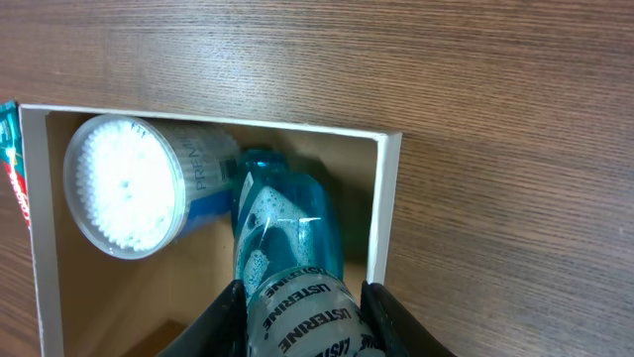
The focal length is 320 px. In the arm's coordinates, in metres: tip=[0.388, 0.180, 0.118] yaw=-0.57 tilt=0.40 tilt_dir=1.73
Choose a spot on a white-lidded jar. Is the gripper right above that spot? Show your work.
White-lidded jar: at (149, 168)
Going straight down, the gripper lands at: (313, 295)
Error right in the image ≈ -0.104 m
Error up in the image ≈ 0.029 m
Image right, in the arm's axes = (cos(yaw), sin(yaw)) = (cos(-0.57), sin(-0.57)) = (0.842, -0.540)
Image up, in the arm's axes = (-sin(yaw), cos(yaw)) = (0.540, 0.842)
Move = error right × image right + error up × image up = -0.104 × (0.842, -0.540) + 0.029 × (0.540, 0.842) = (-0.072, 0.081) m
New position = tip + move = (0.388, 0.180) + (-0.072, 0.081) = (0.316, 0.261) m
Distance to move = √((-0.072)² + 0.081²) = 0.108 m
Lined up (within 0.02 m)? 0.108 ≥ 0.02, so no
